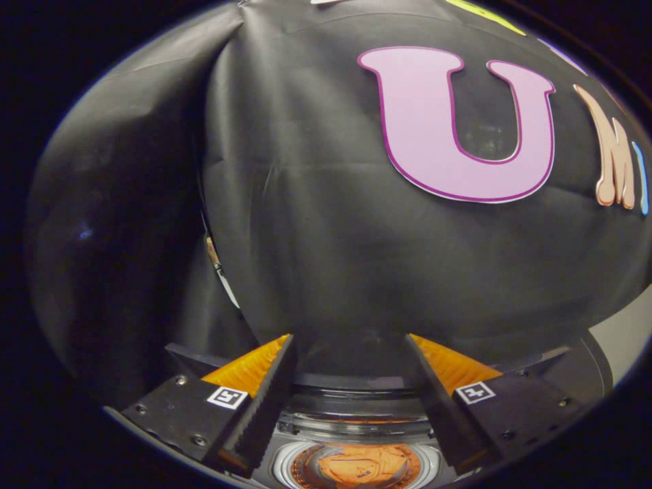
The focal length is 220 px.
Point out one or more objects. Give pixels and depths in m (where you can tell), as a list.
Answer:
- lid (356,418)
- black cloth wall (335,238): 0.340 m
- orange garment (358,466)

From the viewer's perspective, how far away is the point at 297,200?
324 mm

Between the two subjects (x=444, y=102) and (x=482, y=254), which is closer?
(x=444, y=102)

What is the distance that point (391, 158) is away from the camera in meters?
0.277

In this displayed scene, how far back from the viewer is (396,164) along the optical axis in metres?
0.277

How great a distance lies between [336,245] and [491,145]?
29.3 centimetres

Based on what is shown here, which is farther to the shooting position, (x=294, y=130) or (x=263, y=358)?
(x=294, y=130)

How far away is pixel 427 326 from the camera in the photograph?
34.9 cm

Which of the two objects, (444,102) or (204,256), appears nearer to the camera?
(444,102)

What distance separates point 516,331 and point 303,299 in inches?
17.31

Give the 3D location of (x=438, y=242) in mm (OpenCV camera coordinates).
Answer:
(166, -4, 300)

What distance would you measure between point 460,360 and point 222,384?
121 mm

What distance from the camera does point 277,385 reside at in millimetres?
88

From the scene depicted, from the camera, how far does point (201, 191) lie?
29.1 cm

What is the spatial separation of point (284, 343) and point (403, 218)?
0.824 feet

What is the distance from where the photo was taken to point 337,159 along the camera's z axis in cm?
29.6

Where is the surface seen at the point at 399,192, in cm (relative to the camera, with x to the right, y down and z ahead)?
(10.0, -8.5, 29.2)

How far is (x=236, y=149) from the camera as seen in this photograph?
26.5 cm
